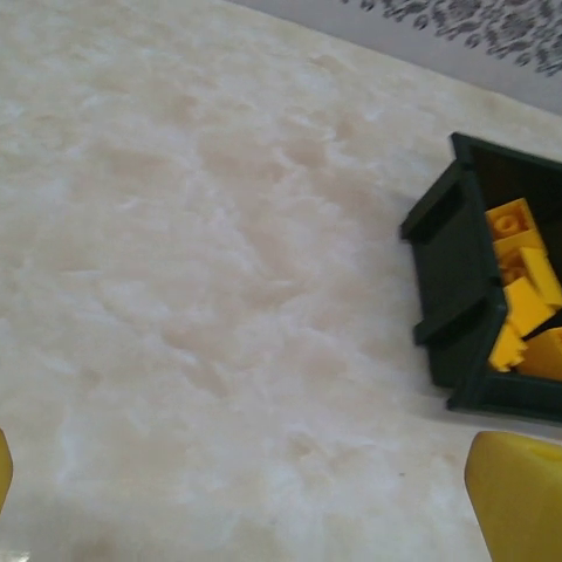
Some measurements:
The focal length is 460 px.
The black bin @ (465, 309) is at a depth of 260 mm.
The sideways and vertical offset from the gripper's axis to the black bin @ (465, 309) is 129 mm to the right and 55 mm down.
